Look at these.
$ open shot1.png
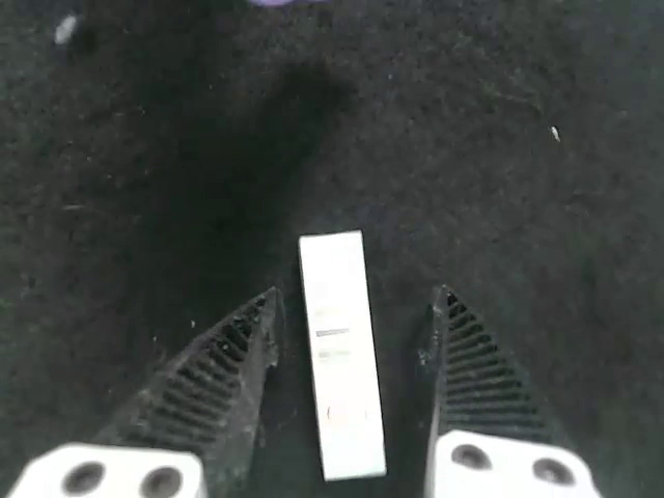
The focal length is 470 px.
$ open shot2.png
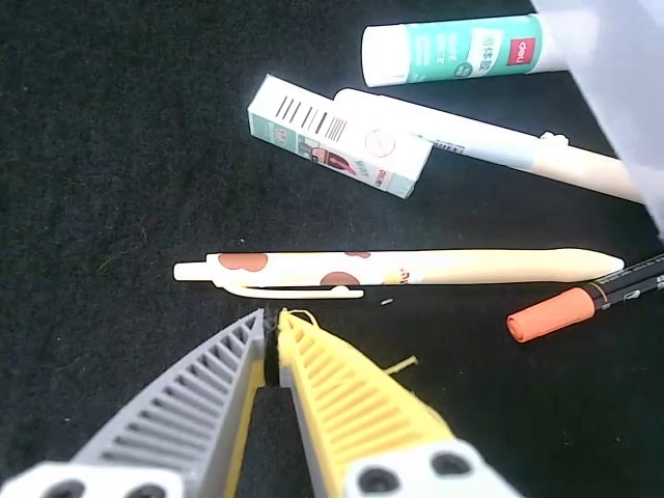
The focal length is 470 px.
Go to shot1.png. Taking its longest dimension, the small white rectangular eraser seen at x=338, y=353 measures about 63 millimeters.
